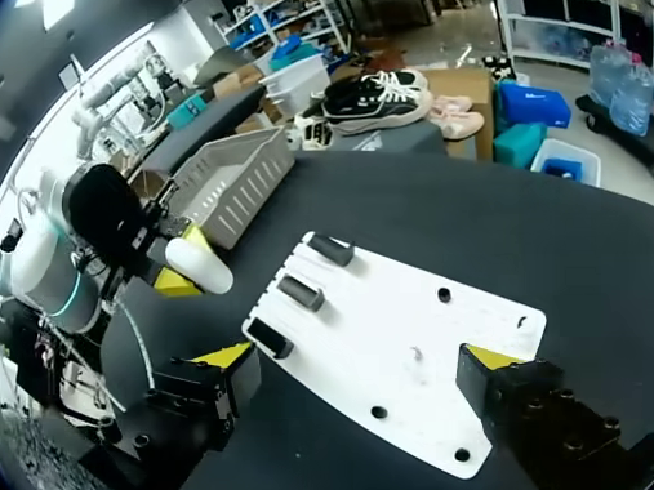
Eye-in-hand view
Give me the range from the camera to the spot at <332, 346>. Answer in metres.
around 0.256 metres
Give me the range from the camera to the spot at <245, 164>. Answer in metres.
around 0.419 metres
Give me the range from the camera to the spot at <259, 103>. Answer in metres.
around 1.338 metres
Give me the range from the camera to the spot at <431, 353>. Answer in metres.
around 0.208 metres
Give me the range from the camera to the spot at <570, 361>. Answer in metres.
around 0.144 metres
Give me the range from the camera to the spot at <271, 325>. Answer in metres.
around 0.305 metres
